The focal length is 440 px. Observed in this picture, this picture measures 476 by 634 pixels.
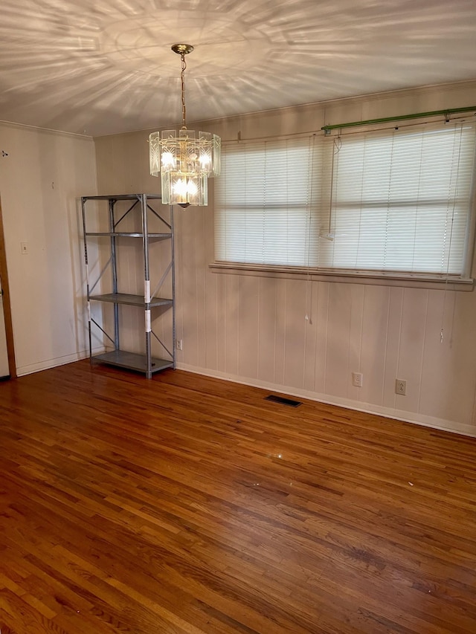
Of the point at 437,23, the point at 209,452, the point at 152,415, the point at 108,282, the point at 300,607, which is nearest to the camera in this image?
the point at 300,607

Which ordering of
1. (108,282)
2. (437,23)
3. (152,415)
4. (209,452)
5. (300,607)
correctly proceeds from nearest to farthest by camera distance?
(300,607), (437,23), (209,452), (152,415), (108,282)

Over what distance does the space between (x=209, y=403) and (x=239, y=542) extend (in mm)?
1757

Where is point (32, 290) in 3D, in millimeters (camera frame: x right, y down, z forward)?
(-2088, -272, 4492)

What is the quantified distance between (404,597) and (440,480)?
39.8 inches

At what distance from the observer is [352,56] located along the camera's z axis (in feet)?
8.21

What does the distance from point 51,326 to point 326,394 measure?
116 inches

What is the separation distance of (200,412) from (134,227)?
221cm

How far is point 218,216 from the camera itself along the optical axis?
4160mm

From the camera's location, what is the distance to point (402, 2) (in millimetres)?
1879

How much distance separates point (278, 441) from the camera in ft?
10.3

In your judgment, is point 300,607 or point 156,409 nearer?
point 300,607

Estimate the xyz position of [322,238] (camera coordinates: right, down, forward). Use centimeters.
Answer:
(69, -65, 363)

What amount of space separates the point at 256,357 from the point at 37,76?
2743mm

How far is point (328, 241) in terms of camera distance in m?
3.60

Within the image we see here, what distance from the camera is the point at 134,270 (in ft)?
15.9

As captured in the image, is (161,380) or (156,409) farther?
(161,380)

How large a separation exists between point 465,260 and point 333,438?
5.11 feet

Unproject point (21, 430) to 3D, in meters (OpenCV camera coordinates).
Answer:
(-1.60, 0.84, 3.27)

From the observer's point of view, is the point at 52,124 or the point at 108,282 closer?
the point at 52,124

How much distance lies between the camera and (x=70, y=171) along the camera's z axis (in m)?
4.71

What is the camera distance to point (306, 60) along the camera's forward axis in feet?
8.40

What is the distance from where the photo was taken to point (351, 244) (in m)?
3.51
